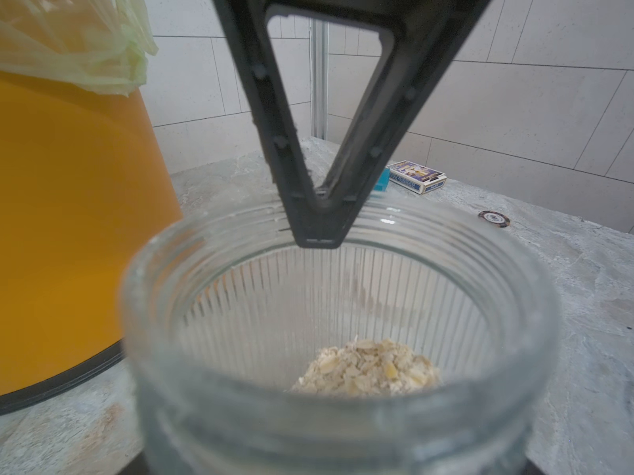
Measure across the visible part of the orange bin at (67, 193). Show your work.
Real size ≈ 17.4 cm
Opposite edges: (71, 84), (71, 379)
Size in pixels = 379 − 84 = 295 px
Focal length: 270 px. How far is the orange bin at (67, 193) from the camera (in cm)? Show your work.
Depth = focal length × real size / size in pixels = 270 × 17.4 / 295 = 15.9 cm
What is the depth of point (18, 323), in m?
0.15
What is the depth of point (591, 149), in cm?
39.1
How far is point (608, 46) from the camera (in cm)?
34.5
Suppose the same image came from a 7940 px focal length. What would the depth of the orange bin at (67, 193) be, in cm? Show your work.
Depth = focal length × real size / size in pixels = 7940 × 17.4 / 295 = 468.3 cm
